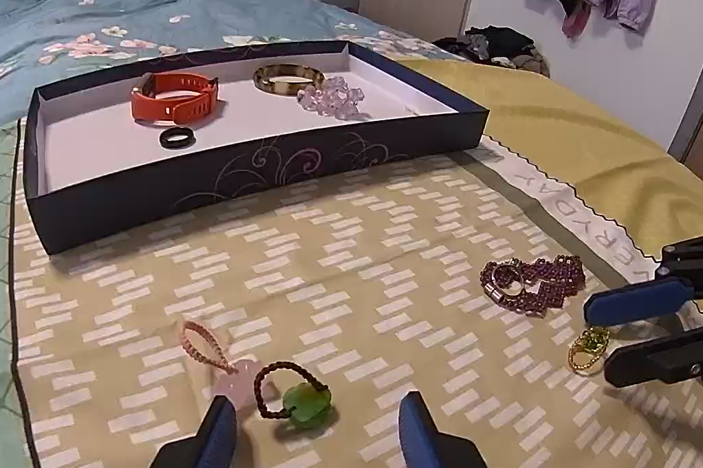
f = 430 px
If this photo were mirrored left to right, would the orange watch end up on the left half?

No

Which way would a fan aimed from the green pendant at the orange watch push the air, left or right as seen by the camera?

Left

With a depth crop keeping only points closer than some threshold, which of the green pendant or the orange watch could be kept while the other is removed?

The green pendant

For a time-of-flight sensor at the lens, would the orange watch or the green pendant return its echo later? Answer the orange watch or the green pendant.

The orange watch

